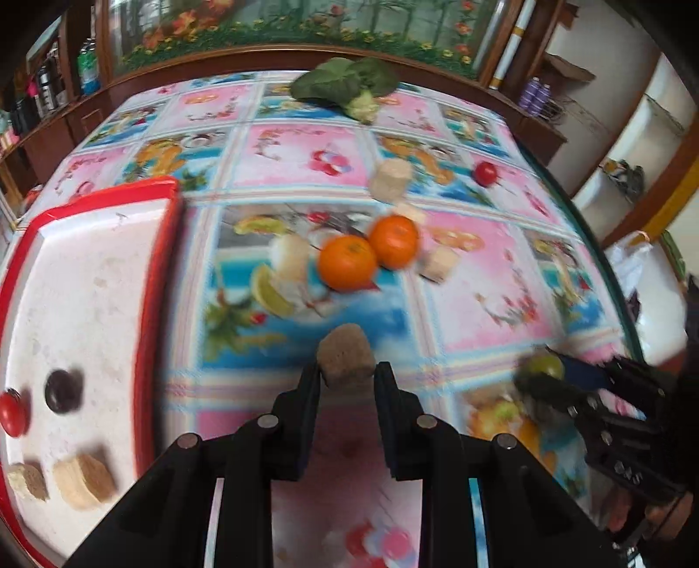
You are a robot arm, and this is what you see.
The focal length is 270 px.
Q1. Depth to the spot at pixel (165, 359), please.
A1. 12.3 centimeters or so.

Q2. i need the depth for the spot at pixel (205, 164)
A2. Looks like 20.3 centimeters.

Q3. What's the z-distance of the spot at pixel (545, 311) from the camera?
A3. I'd estimate 18.9 centimeters.

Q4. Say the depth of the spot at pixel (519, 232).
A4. It's about 23.4 centimeters away.

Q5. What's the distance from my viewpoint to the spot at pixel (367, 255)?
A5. 14.5 centimeters, roughly.

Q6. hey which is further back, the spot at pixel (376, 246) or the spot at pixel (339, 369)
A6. The spot at pixel (376, 246), by depth.

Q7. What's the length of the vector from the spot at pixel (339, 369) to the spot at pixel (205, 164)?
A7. 22.2 centimeters

